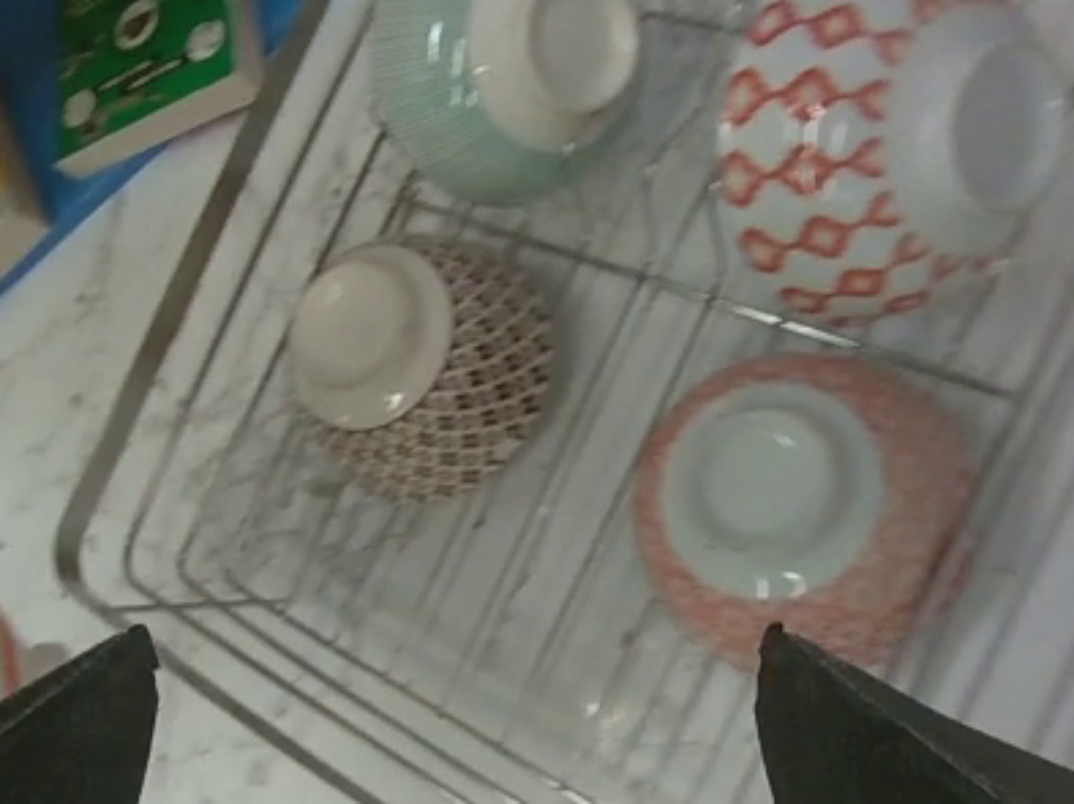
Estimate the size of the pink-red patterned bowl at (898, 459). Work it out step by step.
Actual size ≈ 10.6 cm
Edge pixels: (721, 656), (860, 360)
Size in pixels = √((860 - 721)² + (656 - 360)²) = 327 px
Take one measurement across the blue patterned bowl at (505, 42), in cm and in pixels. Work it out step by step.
Actual size ≈ 9.7 cm
Edge pixels: (369, 53), (639, 53)
Size in pixels = 639 - 369 = 270 px
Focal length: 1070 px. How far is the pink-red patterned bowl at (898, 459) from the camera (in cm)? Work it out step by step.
Distance = focal length · actual size / size in pixels = 1070 · 10.6 / 327 = 34.7 cm
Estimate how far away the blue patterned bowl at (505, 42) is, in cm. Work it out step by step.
Distance = focal length · actual size / size in pixels = 1070 · 9.7 / 270 = 38.4 cm
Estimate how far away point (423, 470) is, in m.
0.42
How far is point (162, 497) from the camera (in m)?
0.55
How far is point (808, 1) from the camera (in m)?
0.31
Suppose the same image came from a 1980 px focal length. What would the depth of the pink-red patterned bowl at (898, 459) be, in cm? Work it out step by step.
Distance = focal length · actual size / size in pixels = 1980 · 10.6 / 327 = 64.2 cm
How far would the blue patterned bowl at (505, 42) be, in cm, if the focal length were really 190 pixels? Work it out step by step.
Distance = focal length · actual size / size in pixels = 190 · 9.7 / 270 = 6.8 cm
